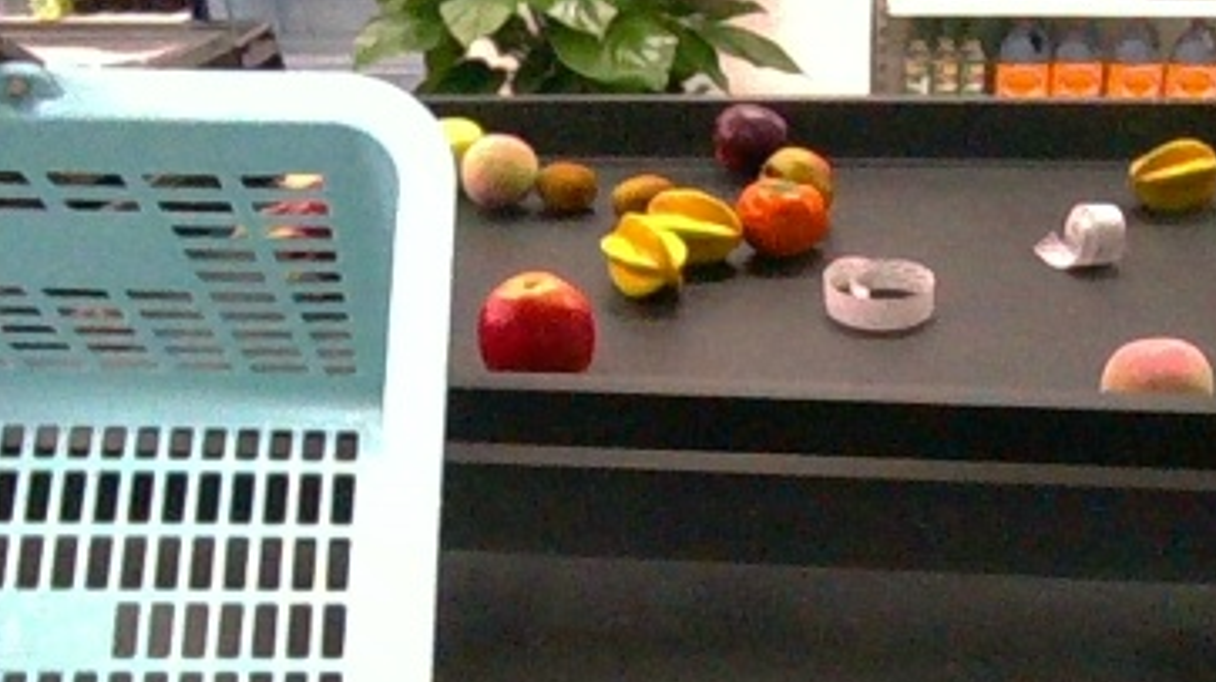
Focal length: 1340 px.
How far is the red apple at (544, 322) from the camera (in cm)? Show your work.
True span ≈ 9.0 cm
Opposite edges: (478, 322), (596, 322)
Apparent span = 596 − 478 = 118 px
Distance from the camera = focal length × true span ÷ apparent span = 1340 × 9.0 ÷ 118 = 102.2 cm
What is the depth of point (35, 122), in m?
0.380
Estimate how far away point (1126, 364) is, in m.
0.989
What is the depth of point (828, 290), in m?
1.169
